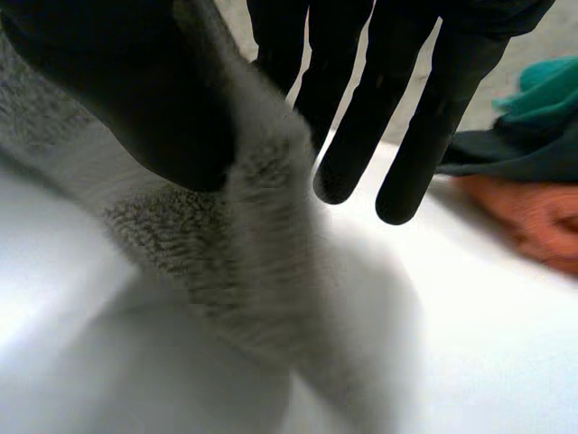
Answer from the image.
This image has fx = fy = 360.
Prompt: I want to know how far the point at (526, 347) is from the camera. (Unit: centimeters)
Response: 13.7

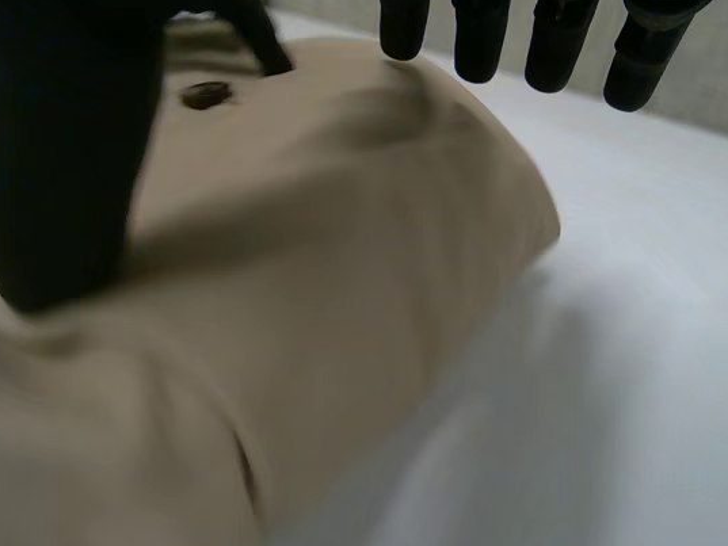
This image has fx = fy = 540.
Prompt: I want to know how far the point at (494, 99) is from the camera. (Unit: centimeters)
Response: 50.6

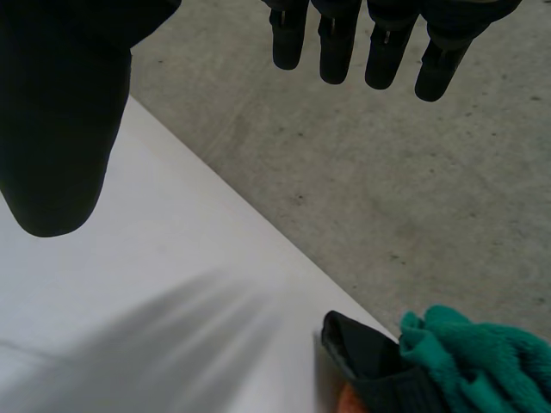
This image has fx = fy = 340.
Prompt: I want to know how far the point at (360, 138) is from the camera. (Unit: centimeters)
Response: 61.2

